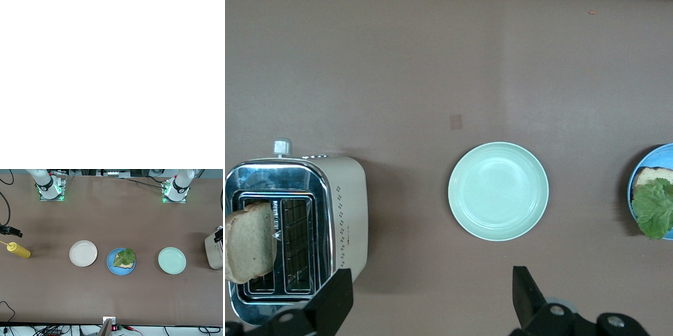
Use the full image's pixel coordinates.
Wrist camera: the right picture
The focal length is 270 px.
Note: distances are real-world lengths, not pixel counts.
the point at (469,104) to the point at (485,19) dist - 16.8 centimeters
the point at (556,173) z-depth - 55.9 centimeters
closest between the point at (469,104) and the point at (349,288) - the point at (349,288)
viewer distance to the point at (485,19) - 53.2 centimeters
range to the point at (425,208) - 56.3 centimeters
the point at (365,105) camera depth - 54.4 centimeters
